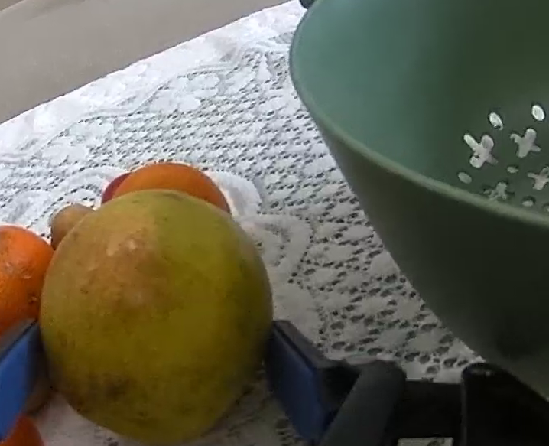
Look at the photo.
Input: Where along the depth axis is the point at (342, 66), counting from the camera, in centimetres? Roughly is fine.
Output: It's about 16 cm away.
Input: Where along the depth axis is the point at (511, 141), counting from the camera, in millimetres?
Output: Approximately 217 mm.
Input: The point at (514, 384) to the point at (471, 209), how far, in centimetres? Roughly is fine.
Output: 3 cm
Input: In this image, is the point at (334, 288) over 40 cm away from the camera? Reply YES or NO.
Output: NO
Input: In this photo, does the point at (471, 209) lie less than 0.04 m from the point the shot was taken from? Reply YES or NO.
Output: NO
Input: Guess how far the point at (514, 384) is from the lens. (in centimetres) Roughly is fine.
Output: About 9 cm.
